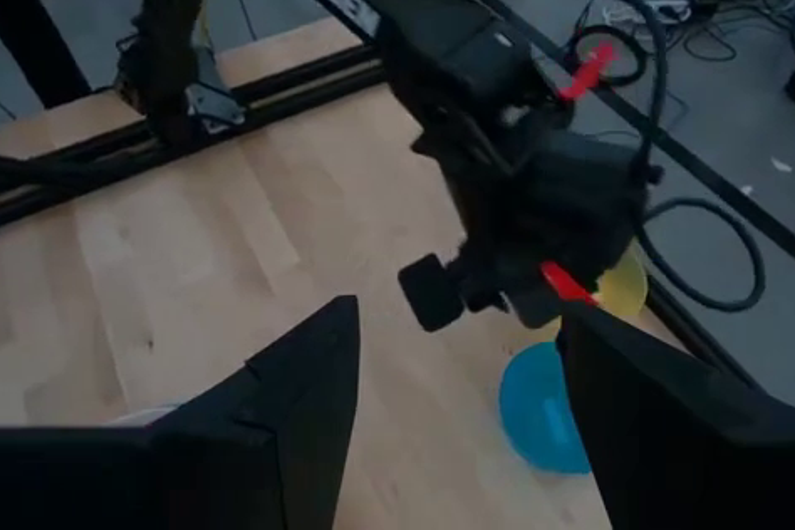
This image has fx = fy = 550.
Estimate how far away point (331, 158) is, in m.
0.713
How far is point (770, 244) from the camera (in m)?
1.514
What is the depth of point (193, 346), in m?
0.558
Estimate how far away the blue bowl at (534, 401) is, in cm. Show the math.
Physical size ≈ 10.8 cm
Edge pixels: (520, 352), (553, 470)
Apparent size = sqrt((553 - 520)^2 + (470 - 352)^2) = 123 px
Distance from the camera = focal length * physical size / apparent size = 550 * 10.8 / 123 = 48.3 cm
